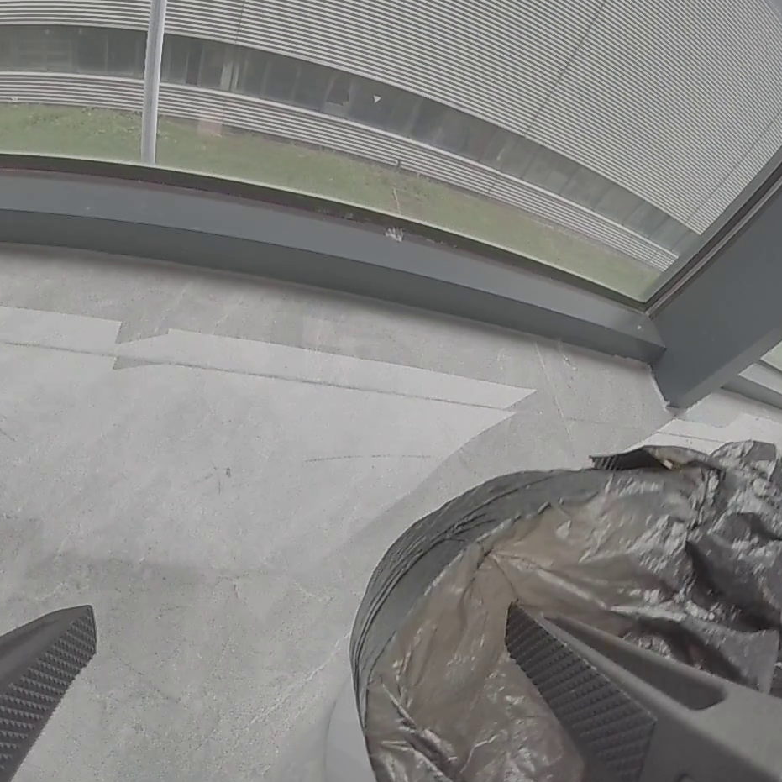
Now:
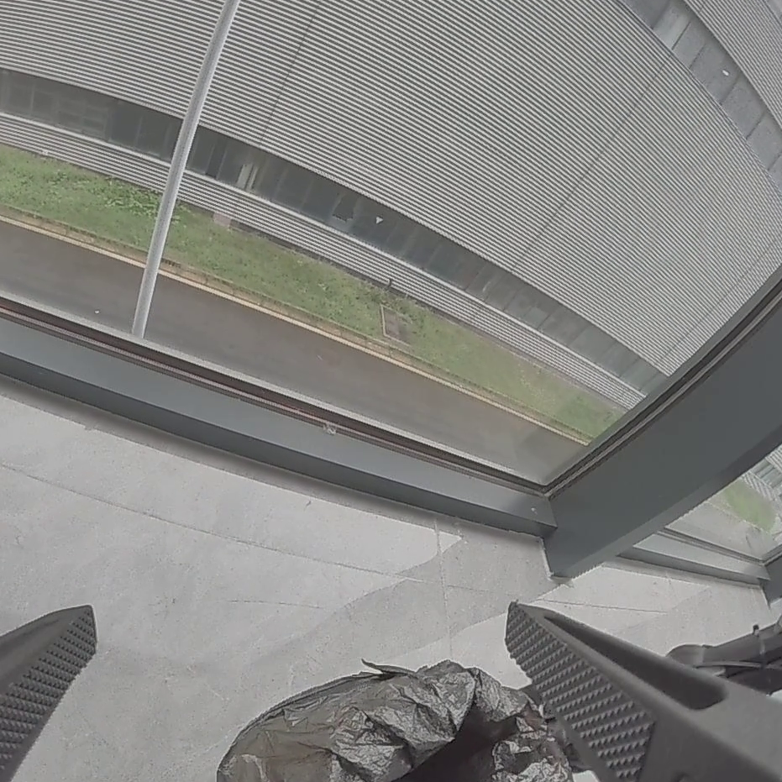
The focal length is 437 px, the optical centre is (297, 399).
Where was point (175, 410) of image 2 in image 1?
[191, 228]
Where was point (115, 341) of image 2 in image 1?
[105, 168]
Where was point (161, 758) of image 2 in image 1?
[245, 700]
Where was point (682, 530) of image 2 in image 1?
[774, 363]
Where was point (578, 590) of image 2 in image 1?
[692, 423]
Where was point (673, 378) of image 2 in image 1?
[774, 157]
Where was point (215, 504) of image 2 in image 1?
[263, 340]
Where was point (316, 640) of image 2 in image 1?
[430, 499]
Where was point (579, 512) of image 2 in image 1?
[690, 327]
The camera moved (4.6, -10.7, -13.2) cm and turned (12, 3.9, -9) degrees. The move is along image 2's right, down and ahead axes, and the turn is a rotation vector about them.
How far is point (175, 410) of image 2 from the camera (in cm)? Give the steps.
Same point in image 1: (191, 228)
Lens distortion: too large to triangulate
Estimated depth ≈ 54.0 cm
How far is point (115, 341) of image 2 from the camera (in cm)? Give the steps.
Same point in image 1: (105, 168)
Lens distortion: too large to triangulate
Estimated depth ≈ 56.2 cm
